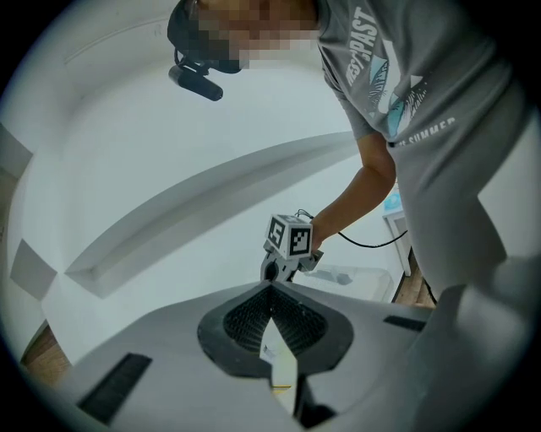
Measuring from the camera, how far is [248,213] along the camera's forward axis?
0.545 meters

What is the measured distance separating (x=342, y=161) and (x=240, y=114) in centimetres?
78.7

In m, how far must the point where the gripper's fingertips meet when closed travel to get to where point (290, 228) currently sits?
0.125

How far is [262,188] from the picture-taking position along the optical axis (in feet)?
1.936

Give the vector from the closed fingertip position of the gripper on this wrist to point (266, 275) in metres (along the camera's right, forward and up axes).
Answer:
(-0.019, 0.185, -0.091)

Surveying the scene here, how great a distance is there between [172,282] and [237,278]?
26.2cm

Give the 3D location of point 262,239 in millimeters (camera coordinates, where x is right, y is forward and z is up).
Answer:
(-38, 540, -98)

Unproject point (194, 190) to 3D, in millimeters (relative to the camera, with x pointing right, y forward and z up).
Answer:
(-286, 431, 99)

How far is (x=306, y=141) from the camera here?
574 mm

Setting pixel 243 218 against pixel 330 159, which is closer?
pixel 243 218

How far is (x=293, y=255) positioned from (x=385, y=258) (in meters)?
1.039

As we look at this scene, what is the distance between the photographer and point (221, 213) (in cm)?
50.8

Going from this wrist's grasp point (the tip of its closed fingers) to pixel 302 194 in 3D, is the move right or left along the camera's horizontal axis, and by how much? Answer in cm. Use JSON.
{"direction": "right", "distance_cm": 15.4}

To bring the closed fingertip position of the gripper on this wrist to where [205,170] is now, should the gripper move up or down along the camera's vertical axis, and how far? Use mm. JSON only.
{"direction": "up", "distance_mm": 198}

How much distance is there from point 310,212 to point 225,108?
0.619 metres

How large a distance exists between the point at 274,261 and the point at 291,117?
645mm

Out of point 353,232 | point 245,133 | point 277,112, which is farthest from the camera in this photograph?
point 353,232

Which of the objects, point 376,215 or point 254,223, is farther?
point 376,215

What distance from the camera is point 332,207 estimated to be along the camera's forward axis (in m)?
0.280

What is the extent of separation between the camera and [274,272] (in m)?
0.295

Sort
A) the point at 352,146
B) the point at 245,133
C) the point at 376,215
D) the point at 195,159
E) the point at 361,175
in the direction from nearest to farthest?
1. the point at 361,175
2. the point at 195,159
3. the point at 245,133
4. the point at 376,215
5. the point at 352,146

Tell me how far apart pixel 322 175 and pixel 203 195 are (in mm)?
667

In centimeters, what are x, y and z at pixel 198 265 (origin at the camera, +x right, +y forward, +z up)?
(-28.4, 43.8, -19.0)

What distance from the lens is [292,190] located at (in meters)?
0.639

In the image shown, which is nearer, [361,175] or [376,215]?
[361,175]

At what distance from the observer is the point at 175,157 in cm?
32.9

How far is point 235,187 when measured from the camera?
1.803ft
